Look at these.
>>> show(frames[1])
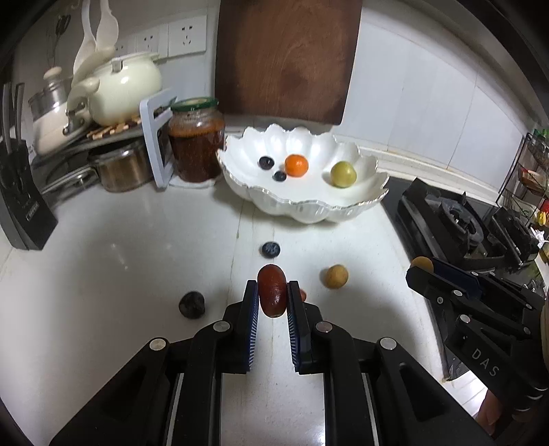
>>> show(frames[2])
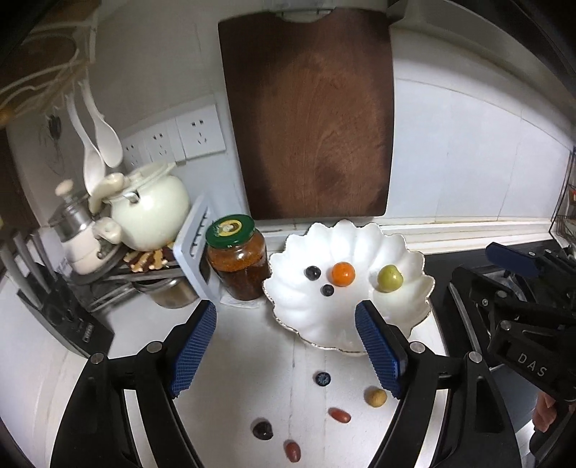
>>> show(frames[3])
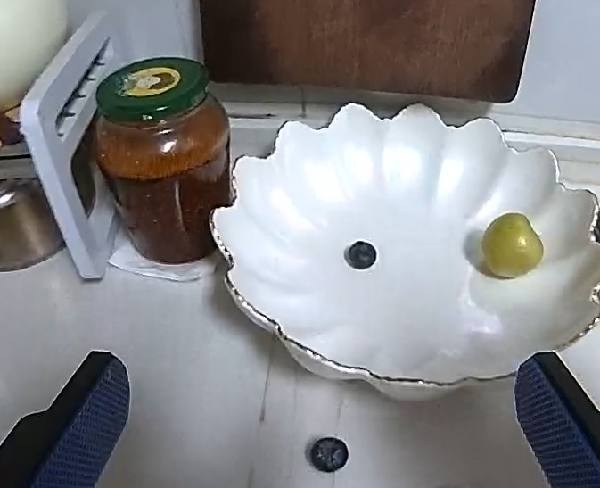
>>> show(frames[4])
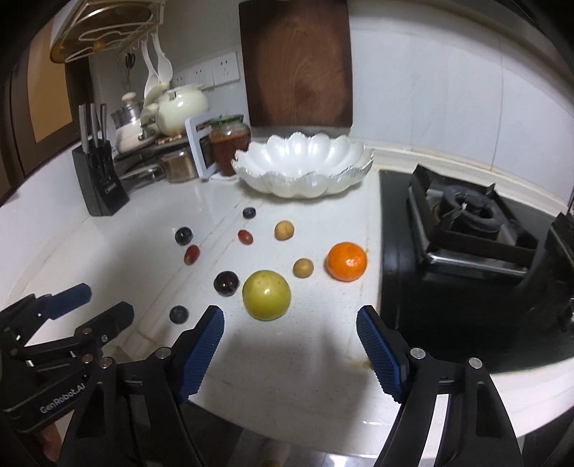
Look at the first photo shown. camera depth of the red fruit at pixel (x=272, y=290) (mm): 110
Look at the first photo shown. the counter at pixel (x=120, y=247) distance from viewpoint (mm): 247
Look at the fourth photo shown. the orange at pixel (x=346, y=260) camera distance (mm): 225
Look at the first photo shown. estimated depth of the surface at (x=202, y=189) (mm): 350
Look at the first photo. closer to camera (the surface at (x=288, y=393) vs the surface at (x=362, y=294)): surface at (x=288, y=393)
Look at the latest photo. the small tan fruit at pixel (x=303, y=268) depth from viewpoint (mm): 242
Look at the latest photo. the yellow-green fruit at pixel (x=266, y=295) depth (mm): 194
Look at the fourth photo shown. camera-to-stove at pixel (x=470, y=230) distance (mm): 235
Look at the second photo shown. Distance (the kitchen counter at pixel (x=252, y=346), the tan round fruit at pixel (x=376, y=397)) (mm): 211
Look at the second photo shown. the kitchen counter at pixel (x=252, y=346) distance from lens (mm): 336
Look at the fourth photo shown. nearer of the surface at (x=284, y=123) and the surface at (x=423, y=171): surface at (x=423, y=171)
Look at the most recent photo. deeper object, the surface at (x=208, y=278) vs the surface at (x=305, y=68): surface at (x=305, y=68)
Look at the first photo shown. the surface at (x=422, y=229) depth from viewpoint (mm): 303
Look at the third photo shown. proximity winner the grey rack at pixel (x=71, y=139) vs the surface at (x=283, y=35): grey rack at pixel (x=71, y=139)
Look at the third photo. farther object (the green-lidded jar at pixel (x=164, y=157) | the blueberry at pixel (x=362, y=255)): blueberry
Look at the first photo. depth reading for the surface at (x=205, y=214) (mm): 306
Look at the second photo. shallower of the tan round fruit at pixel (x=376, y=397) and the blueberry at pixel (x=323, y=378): tan round fruit
